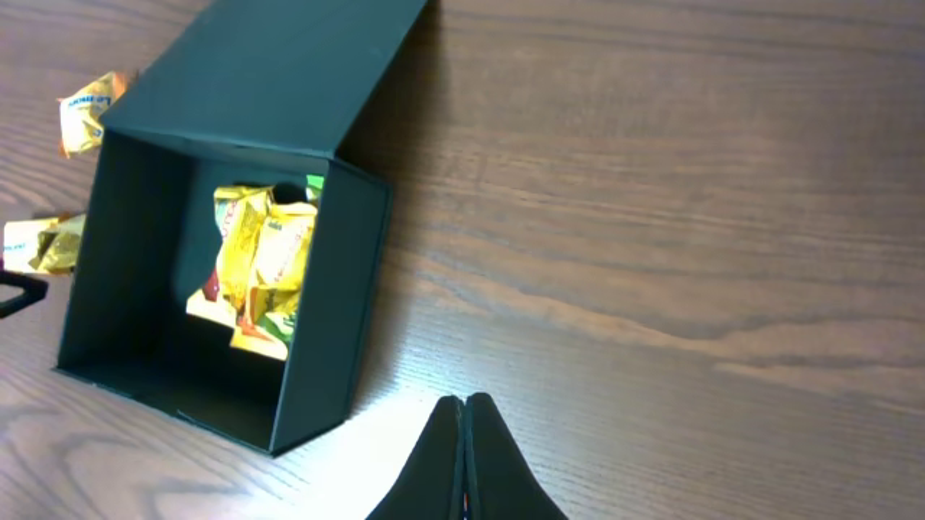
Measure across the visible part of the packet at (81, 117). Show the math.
Actual size ≈ 8.2 cm
Opposite edges: (63, 153), (103, 75)
Size in the image = √((103 − 63)² + (153 − 75)²) = 88 px
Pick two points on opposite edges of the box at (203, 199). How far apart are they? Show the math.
Actual size ≈ 21.2 cm
Opposite edges: (96, 179), (384, 234)
Size in the image = √((384 − 96)² + (234 − 179)²) = 293 px
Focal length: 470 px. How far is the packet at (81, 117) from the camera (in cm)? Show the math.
Depth = focal length × actual size / size in the image = 470 × 8.2 / 88 = 43.8 cm
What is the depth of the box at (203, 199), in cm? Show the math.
Depth = focal length × actual size / size in the image = 470 × 21.2 / 293 = 34.0 cm
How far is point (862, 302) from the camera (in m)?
0.260
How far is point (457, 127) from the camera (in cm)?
34.2
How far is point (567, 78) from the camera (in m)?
0.321
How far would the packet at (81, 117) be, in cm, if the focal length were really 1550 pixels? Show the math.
Depth = focal length × actual size / size in the image = 1550 × 8.2 / 88 = 144.4 cm
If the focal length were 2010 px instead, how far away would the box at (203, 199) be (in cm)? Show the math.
Depth = focal length × actual size / size in the image = 2010 × 21.2 / 293 = 145.4 cm
